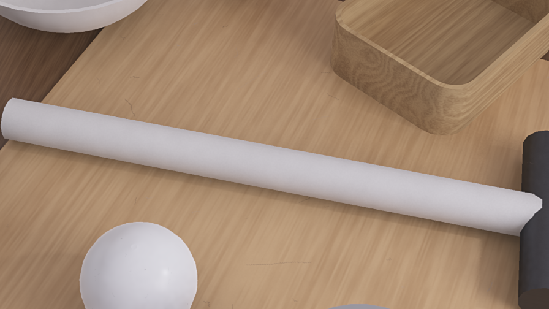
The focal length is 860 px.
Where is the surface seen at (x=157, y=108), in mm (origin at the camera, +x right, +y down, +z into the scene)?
(-73, -28, 538)

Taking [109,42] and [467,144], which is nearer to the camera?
[467,144]

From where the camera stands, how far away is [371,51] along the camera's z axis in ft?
1.727

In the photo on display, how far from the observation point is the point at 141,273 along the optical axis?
395mm

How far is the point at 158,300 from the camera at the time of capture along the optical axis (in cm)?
39.7

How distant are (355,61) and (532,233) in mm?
158

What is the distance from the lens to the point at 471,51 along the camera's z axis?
0.579 metres

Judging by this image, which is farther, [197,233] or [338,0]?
[338,0]

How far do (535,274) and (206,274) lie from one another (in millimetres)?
169

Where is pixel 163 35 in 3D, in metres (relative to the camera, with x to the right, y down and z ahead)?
(-0.075, -0.080, 0.583)

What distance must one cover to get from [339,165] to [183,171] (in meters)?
0.089

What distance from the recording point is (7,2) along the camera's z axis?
1.912 ft

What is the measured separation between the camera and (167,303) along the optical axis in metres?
0.400

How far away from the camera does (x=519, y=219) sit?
18.31 inches

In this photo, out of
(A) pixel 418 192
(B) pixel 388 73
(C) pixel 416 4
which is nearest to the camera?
(A) pixel 418 192

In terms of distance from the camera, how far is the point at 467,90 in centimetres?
50.4

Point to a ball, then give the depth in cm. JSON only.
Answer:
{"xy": [138, 270], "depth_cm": 39.5}

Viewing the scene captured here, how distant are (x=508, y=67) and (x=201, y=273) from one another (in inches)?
9.12
